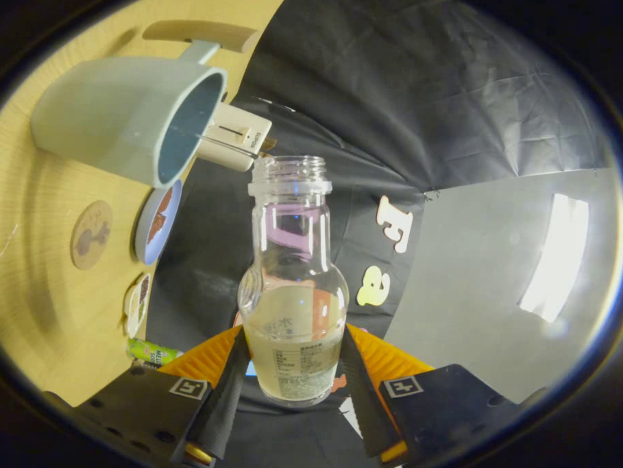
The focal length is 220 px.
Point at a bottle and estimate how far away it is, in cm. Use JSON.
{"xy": [294, 285], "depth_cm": 10.3}
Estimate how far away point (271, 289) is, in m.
0.104
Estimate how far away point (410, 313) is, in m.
1.444
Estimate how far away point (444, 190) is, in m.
1.511
